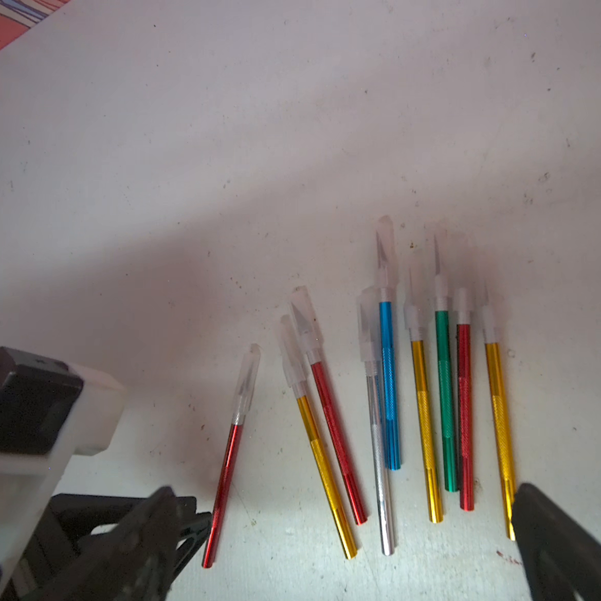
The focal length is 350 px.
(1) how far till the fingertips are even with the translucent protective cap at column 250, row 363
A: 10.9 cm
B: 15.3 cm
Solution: B
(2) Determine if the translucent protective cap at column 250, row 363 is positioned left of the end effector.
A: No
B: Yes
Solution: B
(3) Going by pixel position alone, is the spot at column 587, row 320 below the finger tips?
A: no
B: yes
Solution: A
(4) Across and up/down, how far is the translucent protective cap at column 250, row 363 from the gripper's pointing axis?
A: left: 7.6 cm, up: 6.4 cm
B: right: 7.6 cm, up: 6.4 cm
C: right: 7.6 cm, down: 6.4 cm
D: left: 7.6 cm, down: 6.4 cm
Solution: D
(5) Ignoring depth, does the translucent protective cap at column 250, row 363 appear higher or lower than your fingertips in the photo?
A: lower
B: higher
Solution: B
